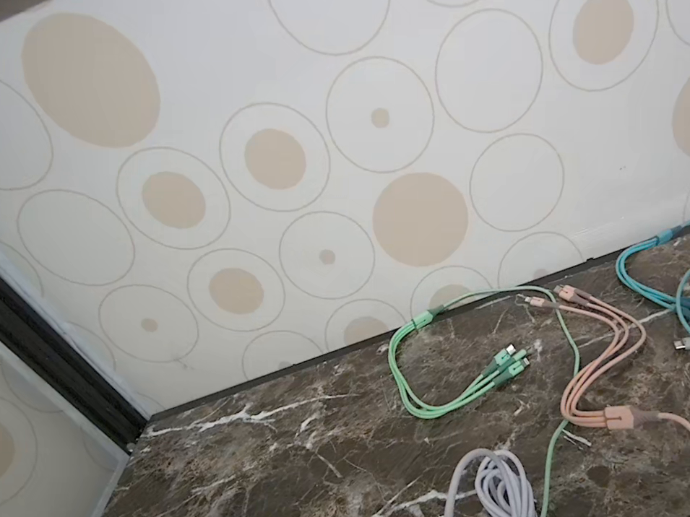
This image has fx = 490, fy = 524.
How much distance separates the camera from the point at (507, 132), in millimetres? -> 478mm
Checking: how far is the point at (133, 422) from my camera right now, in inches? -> 26.8in
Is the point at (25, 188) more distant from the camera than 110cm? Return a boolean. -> false
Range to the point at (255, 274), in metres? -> 0.583m
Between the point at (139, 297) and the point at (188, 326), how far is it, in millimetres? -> 58mm
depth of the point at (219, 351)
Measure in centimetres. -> 63.9cm
